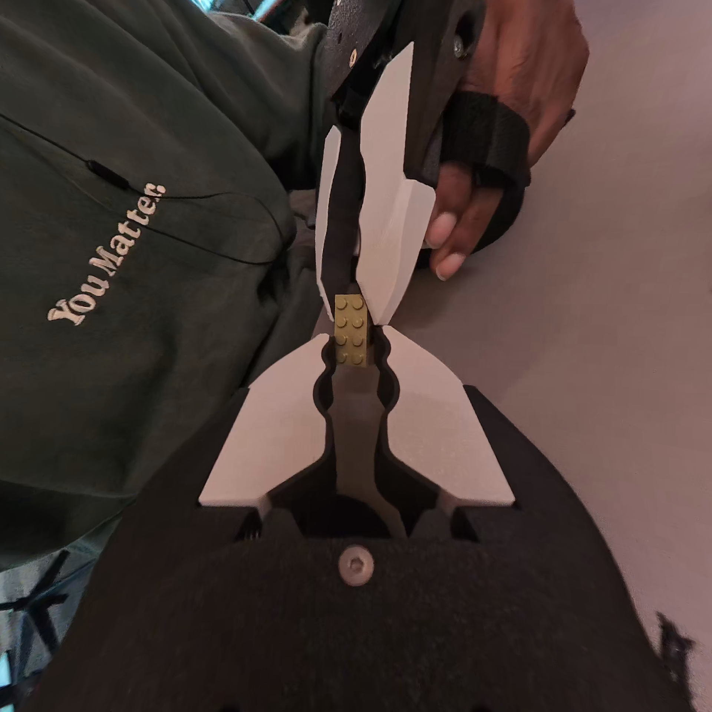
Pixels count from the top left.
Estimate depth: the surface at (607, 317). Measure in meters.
Around 0.150m.
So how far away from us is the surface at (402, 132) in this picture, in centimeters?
Around 9.8cm.
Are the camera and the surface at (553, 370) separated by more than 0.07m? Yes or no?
Yes.
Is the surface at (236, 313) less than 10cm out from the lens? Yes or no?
No.
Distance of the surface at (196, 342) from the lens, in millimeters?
Around 228mm.
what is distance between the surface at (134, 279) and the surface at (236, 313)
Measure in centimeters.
Around 7.1cm.
